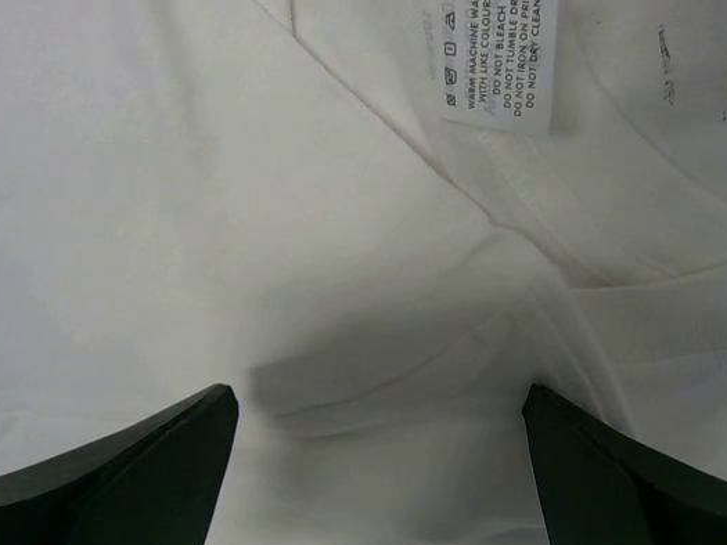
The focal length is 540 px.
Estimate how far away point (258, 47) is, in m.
0.13
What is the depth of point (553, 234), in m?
0.13
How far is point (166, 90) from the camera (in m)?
0.14
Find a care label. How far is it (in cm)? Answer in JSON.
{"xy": [496, 61], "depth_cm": 12.2}
